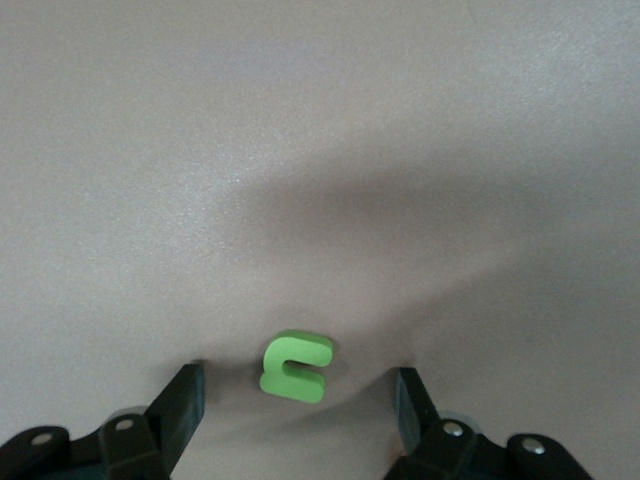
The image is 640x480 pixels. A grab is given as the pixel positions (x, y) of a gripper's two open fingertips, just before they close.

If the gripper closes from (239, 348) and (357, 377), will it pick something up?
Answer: Yes

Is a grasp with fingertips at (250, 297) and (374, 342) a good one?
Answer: No

